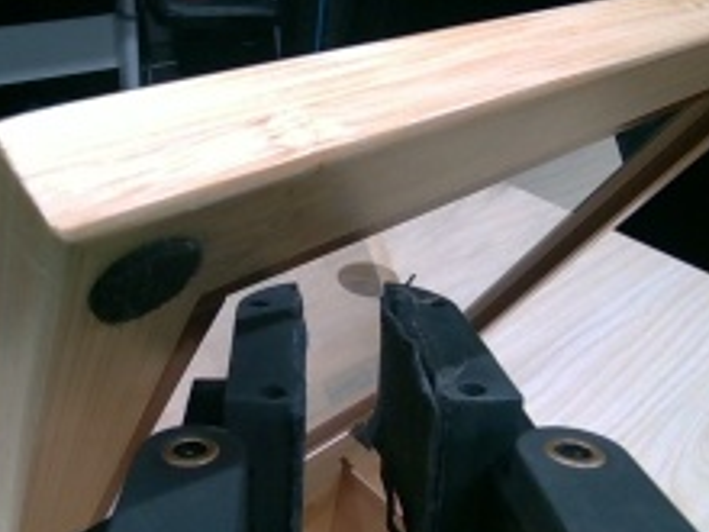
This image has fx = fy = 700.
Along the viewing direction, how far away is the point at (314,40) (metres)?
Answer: Its depth is about 2.44 meters.
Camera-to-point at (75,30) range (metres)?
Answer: I'd estimate 1.87 meters.
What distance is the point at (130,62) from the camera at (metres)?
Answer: About 1.93 meters.
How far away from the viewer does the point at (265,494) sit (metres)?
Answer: Roughly 0.08 meters from the viewpoint.
